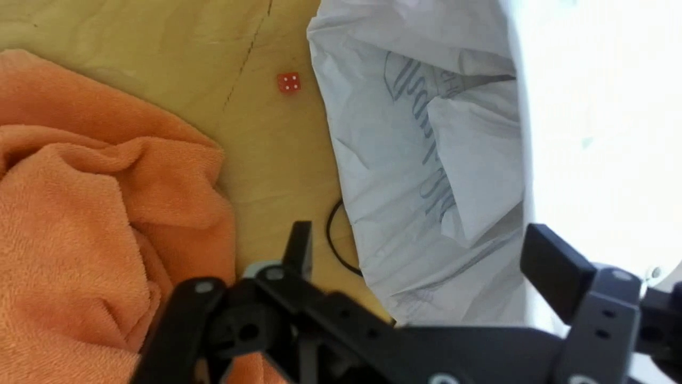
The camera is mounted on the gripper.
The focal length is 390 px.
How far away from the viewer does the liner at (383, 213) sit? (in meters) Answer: 0.384 meters.
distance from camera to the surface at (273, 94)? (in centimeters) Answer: 33.3 centimeters.
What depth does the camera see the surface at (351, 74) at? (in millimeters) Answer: 339 millimeters.
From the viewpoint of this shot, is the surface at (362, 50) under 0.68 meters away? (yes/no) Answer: Yes.
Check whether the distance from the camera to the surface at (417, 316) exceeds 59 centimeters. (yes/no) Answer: No.
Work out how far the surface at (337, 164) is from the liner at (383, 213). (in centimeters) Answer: 6.8 centimeters.
